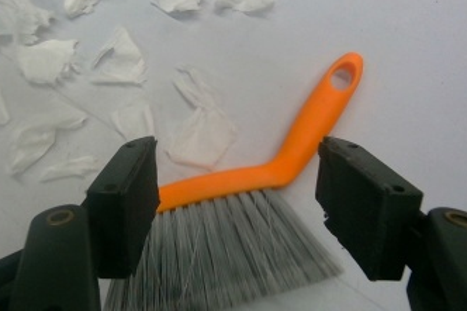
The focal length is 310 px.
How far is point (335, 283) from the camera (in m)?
0.182
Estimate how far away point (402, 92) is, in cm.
21.8
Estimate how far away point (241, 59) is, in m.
0.237
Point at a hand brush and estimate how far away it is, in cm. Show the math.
Location: (232, 251)
Opposite edges: (225, 171), (307, 283)
Span in pixels = √((307 - 225)² + (283 - 171)²) = 139 px
Real span ≈ 8.0 cm
Distance from the camera = focal length × real span / span in pixels = 310 × 8.0 / 139 = 17.8 cm
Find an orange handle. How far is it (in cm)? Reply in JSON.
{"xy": [273, 173], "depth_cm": 19.0}
